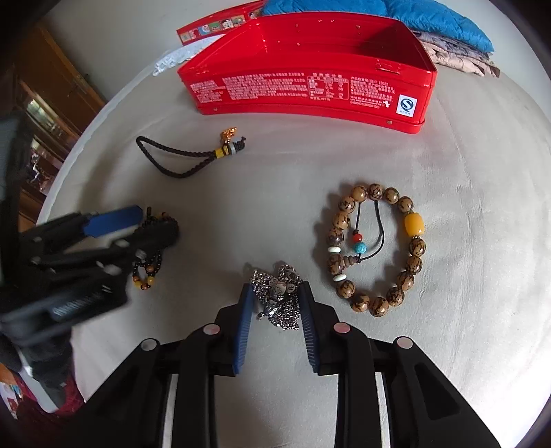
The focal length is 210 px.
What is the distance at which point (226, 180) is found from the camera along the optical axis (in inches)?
6.48

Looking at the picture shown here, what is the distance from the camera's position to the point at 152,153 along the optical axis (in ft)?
0.693

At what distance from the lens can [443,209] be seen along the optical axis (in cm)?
11.7

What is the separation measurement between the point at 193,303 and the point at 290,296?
0.069 meters

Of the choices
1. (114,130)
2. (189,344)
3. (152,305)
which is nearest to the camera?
(189,344)

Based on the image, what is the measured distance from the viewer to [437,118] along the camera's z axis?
145mm

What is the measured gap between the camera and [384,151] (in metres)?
0.144

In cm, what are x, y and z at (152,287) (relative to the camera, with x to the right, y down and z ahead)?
(-9.8, 4.2, 14.6)

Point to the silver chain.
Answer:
(277, 296)

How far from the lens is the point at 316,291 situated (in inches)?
4.75

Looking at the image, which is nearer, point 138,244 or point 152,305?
point 138,244

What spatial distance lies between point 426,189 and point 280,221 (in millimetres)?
113

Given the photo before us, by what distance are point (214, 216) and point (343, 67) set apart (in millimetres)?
153

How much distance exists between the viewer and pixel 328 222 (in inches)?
5.26

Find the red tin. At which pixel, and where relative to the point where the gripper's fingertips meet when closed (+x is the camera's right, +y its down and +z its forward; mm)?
(310, 86), offset (28, -161, 15)

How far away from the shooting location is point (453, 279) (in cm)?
10.0

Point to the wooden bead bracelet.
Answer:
[375, 248]

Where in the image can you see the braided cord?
(179, 155)

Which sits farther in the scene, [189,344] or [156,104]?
[156,104]

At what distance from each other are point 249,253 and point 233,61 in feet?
0.540

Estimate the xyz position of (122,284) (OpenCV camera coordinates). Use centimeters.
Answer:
(-7.1, 2.3, 7.8)
